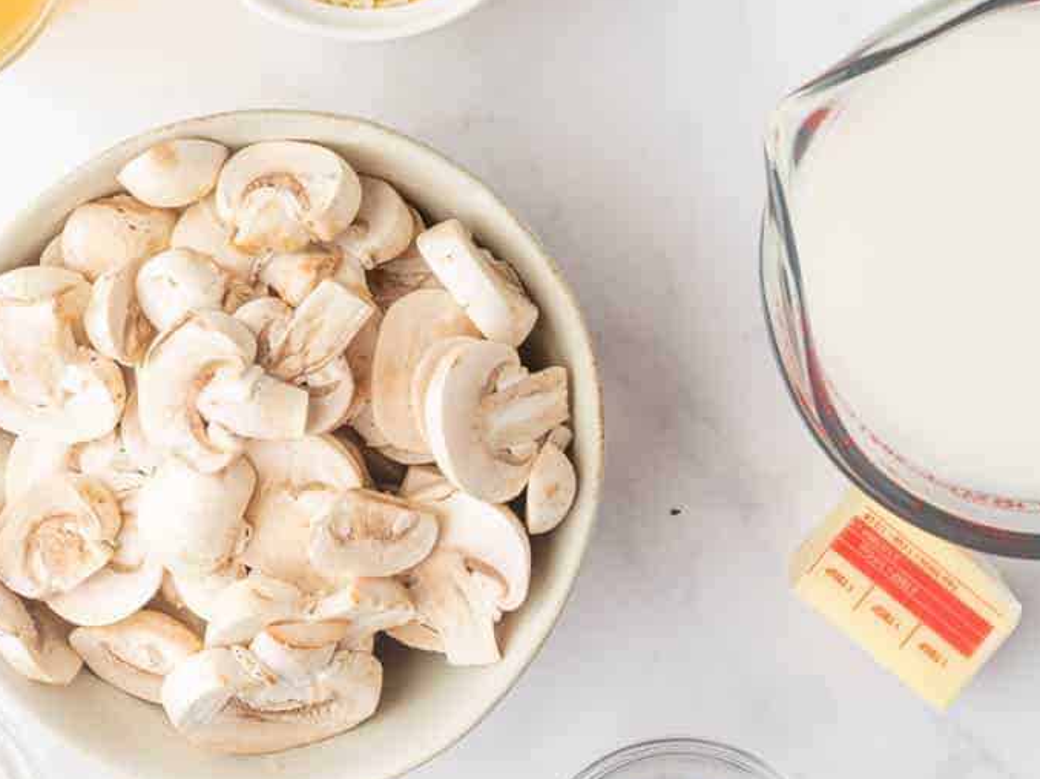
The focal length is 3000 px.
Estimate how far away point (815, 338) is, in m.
0.654
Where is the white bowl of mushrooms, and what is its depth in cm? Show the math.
Pixel: (261, 457)
Opposite edges: (95, 756), (428, 147)
Apparent size = sqrt((428 - 95)**2 + (756 - 147)**2) = 694 px
Actual size ~ 15.6 cm
Distance from the camera = focal length * actual size / apparent size = 3000 * 15.6 / 694 = 67.4 cm
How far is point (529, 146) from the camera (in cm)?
73.0
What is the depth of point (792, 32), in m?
0.724
